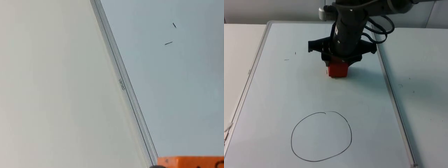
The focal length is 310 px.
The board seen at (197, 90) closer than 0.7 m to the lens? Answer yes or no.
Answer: yes
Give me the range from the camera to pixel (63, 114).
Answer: 0.466 m
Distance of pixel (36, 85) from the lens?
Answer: 0.501 m
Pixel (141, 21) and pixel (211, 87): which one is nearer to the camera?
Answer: pixel (211, 87)
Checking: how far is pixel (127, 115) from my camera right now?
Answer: 0.453 m
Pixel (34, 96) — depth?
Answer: 0.490 m
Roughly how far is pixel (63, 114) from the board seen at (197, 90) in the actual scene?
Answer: 0.207 m
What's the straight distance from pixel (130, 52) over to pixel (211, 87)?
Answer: 0.142 m
